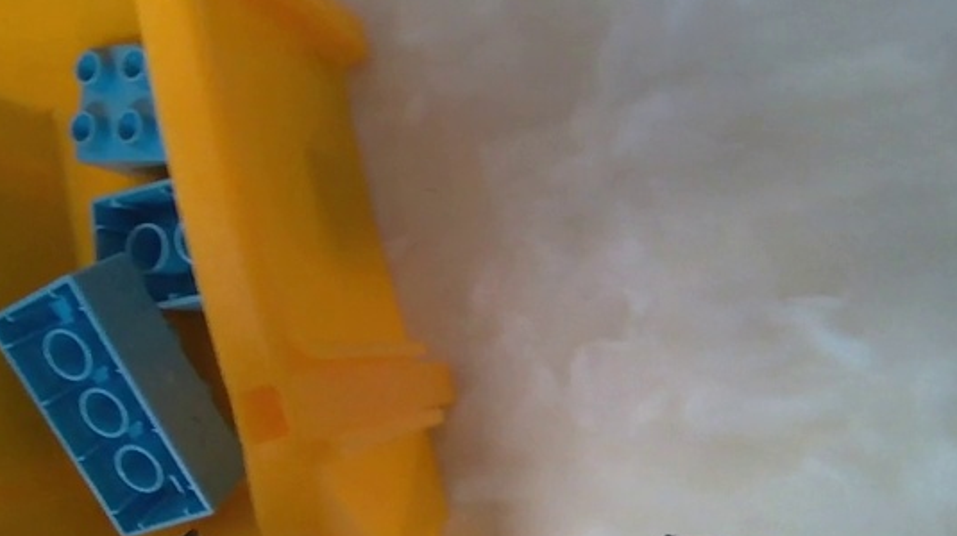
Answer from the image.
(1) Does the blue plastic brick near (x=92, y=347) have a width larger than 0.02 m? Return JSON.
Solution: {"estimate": true}
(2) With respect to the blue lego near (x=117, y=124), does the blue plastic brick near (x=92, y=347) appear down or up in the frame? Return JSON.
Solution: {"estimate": "down"}
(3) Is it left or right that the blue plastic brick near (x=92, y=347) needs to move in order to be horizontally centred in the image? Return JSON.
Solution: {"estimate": "right"}
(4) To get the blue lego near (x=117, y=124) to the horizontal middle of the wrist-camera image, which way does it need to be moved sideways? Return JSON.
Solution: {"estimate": "right"}
